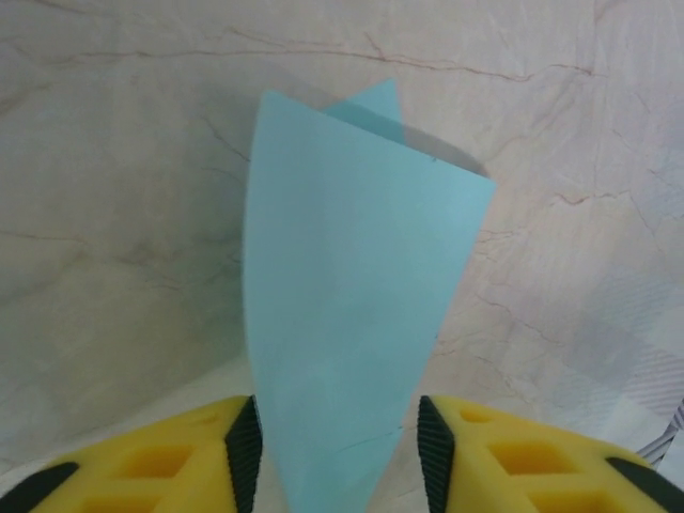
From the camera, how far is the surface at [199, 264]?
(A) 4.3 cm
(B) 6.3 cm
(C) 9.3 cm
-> C
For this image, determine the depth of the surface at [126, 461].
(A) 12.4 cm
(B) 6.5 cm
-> B
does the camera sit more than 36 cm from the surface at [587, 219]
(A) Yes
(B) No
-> B
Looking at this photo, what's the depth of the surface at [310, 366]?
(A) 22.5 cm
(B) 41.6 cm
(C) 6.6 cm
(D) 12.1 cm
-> D
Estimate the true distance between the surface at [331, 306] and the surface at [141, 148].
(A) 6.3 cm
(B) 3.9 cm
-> A
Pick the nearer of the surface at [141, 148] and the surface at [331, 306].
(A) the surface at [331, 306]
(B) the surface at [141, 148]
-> B
